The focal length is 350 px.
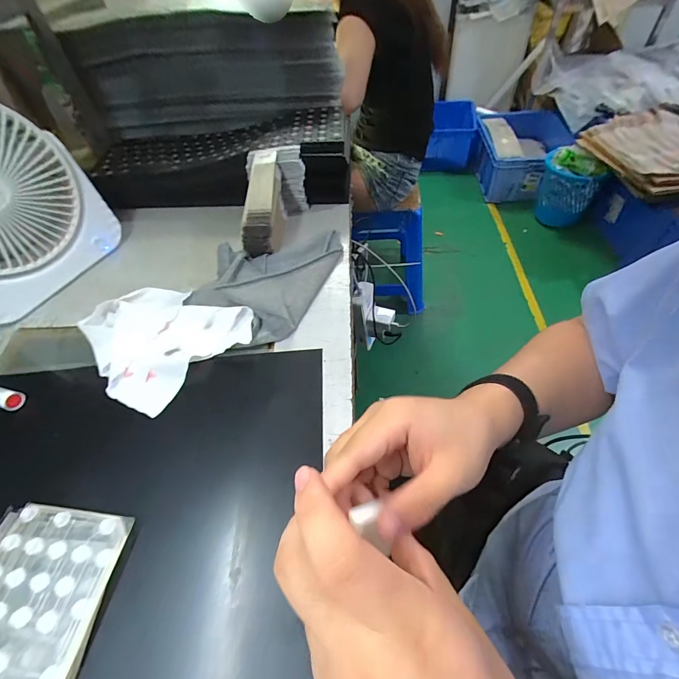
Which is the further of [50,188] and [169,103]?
[169,103]

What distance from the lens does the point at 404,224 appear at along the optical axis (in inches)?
51.90

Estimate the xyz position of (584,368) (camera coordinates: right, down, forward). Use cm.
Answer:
(23.4, 2.7, 33.7)

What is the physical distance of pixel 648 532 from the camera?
20.4 cm

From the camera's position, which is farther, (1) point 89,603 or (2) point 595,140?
(2) point 595,140

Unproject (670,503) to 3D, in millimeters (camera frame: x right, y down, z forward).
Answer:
(184, 92, 197)

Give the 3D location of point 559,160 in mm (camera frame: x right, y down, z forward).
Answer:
(1188, -966, 1906)

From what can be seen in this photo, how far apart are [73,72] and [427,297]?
1377 mm

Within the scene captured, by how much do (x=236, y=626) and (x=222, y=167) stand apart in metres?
0.50

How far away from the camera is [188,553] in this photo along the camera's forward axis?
260 millimetres

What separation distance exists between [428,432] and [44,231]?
0.47 meters

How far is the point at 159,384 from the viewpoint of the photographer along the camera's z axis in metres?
0.34

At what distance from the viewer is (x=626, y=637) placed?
0.19m

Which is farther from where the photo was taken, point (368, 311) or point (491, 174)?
point (491, 174)

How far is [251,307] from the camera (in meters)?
0.38

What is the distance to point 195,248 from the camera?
489 millimetres

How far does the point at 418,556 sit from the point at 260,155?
465mm

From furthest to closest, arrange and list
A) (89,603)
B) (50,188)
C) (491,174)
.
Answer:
(491,174), (50,188), (89,603)

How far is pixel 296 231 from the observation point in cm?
47.6

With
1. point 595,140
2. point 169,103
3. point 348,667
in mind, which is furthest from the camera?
point 595,140

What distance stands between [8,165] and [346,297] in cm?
37.4

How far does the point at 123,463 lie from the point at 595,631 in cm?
35.0

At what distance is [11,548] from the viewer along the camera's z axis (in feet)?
0.84
